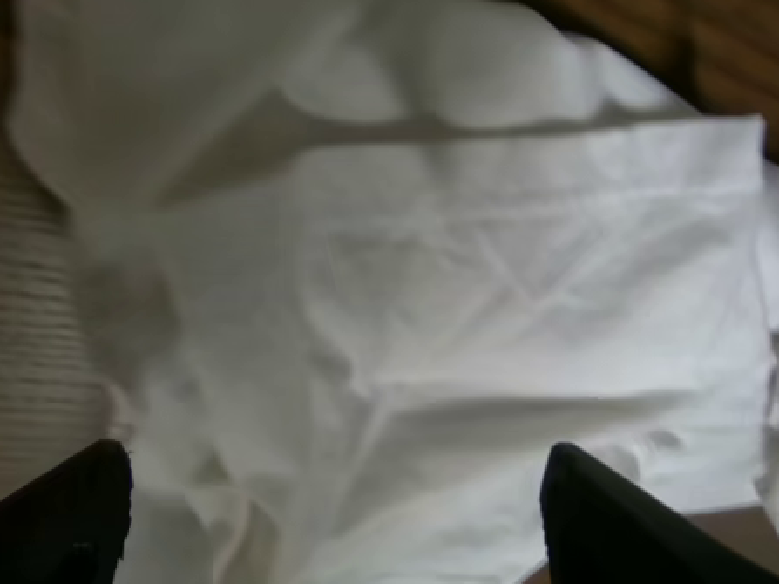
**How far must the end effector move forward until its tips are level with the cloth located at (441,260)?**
8.5 cm

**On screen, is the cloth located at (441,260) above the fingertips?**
yes

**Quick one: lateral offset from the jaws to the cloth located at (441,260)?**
3.5 cm to the right

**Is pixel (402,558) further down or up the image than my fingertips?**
down

